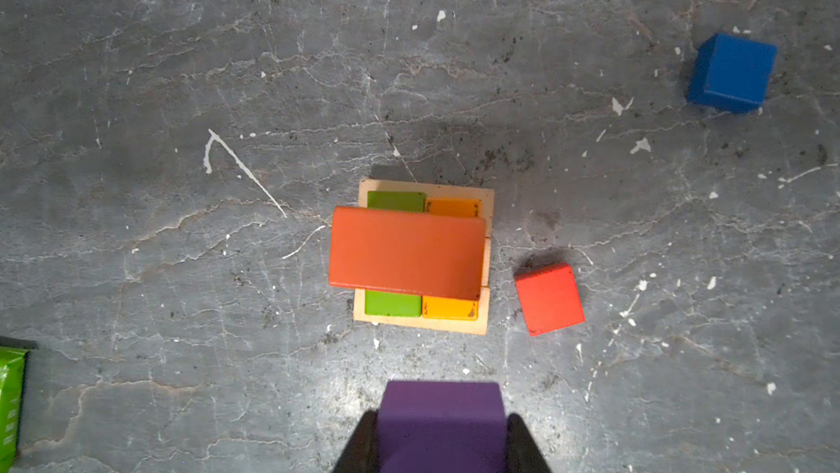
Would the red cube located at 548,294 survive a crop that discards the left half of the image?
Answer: Yes.
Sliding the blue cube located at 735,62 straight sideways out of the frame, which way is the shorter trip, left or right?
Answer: Right.
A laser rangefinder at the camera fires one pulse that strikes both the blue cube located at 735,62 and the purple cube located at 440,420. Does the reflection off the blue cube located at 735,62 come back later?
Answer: Yes.
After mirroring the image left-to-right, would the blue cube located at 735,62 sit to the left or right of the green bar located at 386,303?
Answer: Left.
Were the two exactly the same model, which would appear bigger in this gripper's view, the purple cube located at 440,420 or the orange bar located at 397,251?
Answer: The purple cube.
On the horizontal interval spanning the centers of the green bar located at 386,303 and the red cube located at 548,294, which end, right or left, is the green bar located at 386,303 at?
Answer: Left.
